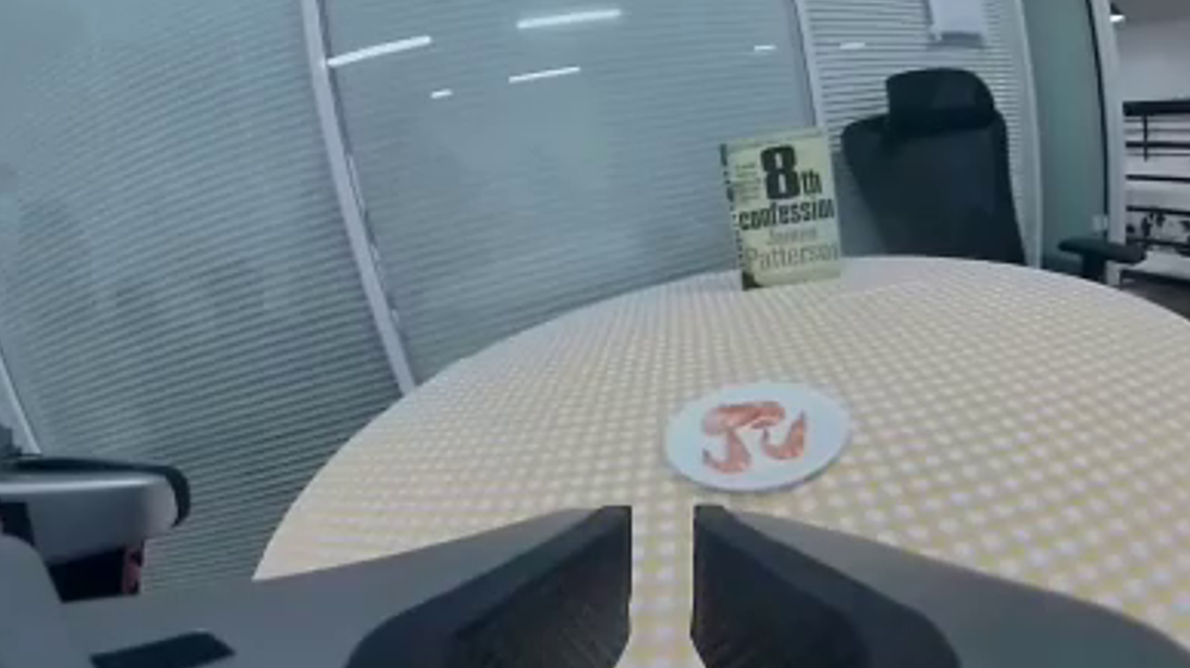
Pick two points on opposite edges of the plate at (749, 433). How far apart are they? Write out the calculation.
True span ≈ 14.9 cm
Edges: (667, 438), (844, 438)
Span in the image = 844 − 667 = 177 px
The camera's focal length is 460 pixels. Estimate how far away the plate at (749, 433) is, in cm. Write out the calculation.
Depth = focal length × true span / span in the image = 460 × 14.9 / 177 = 38.7 cm
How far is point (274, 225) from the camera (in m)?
0.765
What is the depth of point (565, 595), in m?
0.072
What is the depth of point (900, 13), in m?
1.166
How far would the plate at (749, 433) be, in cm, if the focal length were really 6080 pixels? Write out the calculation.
Depth = focal length × true span / span in the image = 6080 × 14.9 / 177 = 511.8 cm
